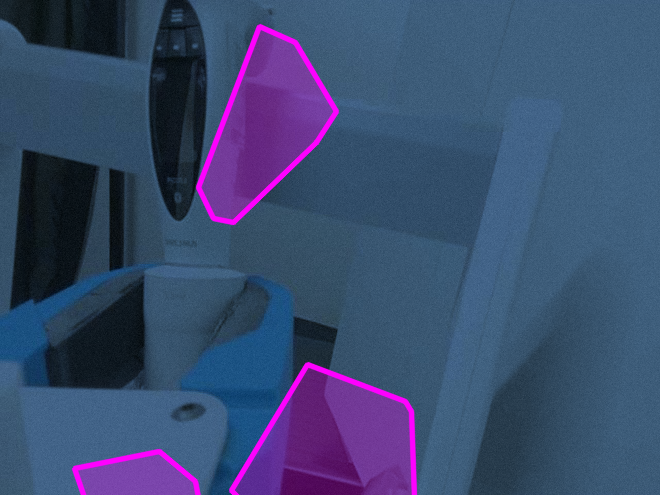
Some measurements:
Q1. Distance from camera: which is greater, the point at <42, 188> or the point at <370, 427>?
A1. the point at <42, 188>

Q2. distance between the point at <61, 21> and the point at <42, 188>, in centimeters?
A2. 35.6 cm

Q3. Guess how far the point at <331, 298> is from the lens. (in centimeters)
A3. 108.5 cm

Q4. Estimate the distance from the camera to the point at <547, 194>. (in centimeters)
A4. 24.8 cm

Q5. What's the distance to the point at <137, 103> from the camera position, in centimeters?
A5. 21.3 cm

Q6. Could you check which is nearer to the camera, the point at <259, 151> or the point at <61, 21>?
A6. the point at <259, 151>

